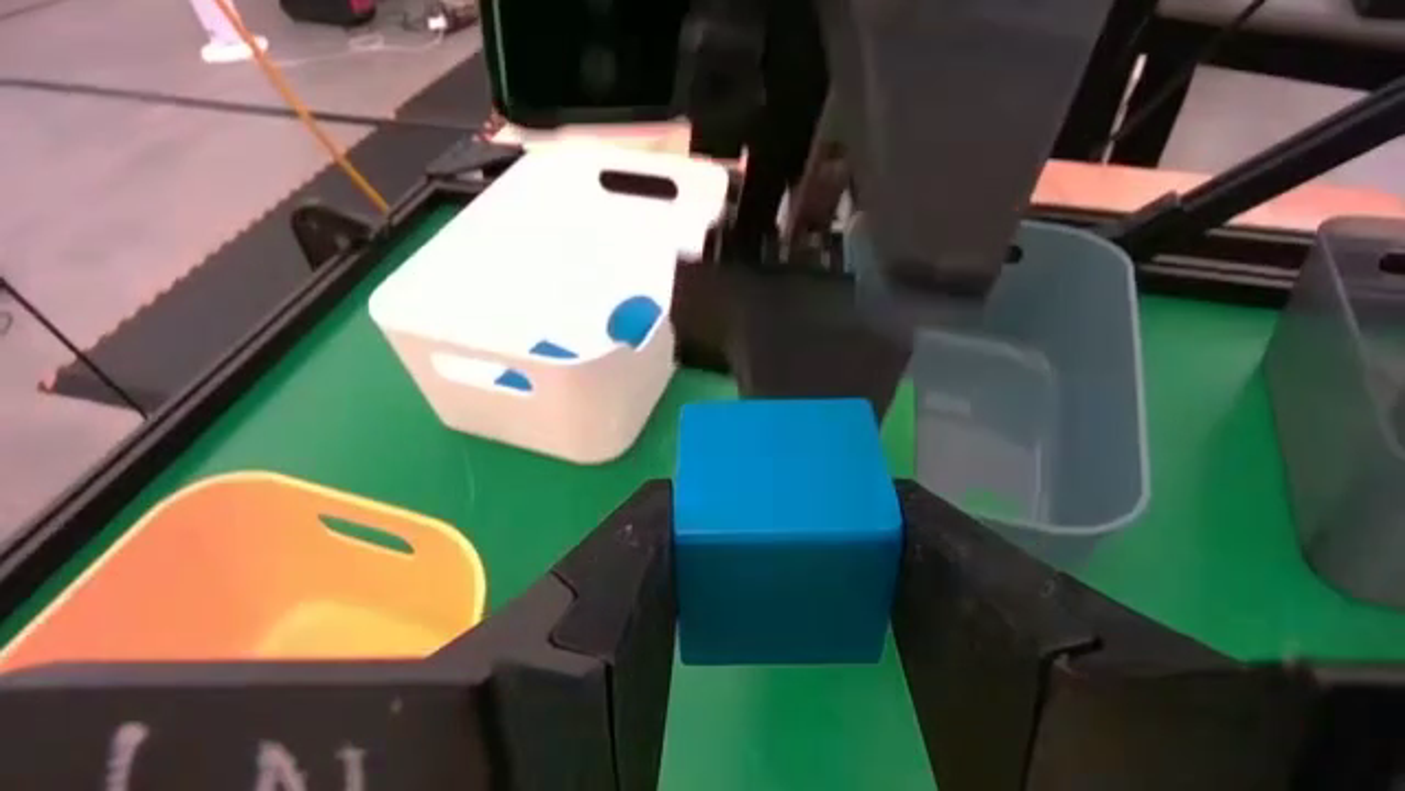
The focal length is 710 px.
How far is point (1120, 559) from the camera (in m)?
0.322
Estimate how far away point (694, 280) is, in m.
0.165
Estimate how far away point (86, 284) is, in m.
1.982
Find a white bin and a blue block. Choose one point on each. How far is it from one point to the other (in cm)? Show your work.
White bin: at (519, 310), depth ~ 44.1 cm
Blue block: at (787, 517), depth ~ 9.1 cm
Difference across the image ~ 14.6 cm
Depth difference = 44.1 - 9.1 = 35.0 cm
Straight-line distance = sqrt(difference across the image**2 + depth difference**2) = sqrt(14.6**2 + 35.0**2) = 37.9 cm
